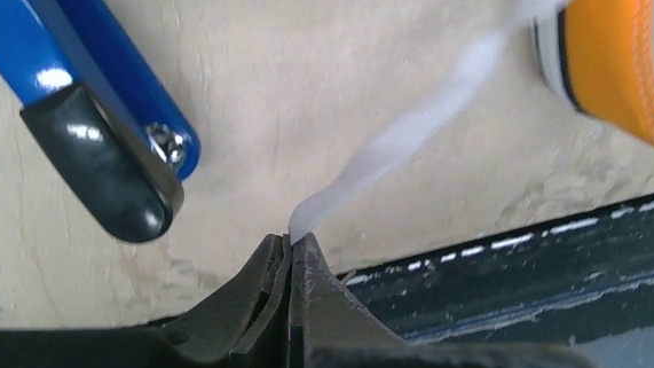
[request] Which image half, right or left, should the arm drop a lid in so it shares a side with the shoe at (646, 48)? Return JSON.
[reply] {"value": "right"}
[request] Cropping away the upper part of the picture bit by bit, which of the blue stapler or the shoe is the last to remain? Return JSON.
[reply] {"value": "the blue stapler"}
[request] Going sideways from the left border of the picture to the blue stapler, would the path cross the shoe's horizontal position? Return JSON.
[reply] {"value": "no"}
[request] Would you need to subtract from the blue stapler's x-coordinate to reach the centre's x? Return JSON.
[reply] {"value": "no"}
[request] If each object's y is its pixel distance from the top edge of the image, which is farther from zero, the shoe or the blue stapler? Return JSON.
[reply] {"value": "the blue stapler"}
